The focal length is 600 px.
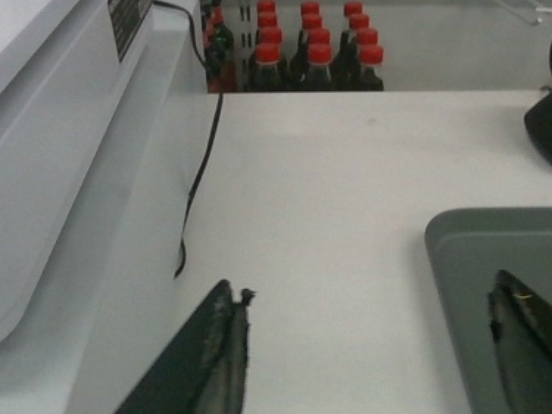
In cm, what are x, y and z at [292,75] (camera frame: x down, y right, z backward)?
(-18.5, 2.1, -82.3)

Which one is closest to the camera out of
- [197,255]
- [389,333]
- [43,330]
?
[43,330]

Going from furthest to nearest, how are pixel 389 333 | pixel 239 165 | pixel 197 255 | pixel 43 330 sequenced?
pixel 239 165 > pixel 197 255 > pixel 389 333 > pixel 43 330

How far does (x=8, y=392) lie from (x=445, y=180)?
0.369 m

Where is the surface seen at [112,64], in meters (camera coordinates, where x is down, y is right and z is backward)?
(-0.069, -0.079, -0.285)

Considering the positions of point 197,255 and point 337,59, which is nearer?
point 197,255

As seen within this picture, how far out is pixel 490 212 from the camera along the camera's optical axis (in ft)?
1.327

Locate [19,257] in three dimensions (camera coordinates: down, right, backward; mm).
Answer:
(14, -75, -180)

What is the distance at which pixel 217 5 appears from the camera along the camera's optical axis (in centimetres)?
99.4

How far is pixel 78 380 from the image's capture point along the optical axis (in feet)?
0.624

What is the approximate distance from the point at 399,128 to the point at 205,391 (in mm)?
494

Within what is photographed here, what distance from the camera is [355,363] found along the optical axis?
332mm

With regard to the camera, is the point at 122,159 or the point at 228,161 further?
the point at 228,161

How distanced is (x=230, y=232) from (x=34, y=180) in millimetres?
243

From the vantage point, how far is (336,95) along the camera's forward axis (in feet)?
1.982

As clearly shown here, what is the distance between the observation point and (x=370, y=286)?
1.247 feet

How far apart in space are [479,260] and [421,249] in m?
0.039

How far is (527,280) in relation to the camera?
14.64 inches

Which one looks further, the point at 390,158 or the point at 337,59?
the point at 337,59

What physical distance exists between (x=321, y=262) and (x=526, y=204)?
6.72 inches

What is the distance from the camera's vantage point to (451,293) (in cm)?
36.5

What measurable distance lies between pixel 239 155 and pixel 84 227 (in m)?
0.276

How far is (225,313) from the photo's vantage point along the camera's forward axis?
0.295ft
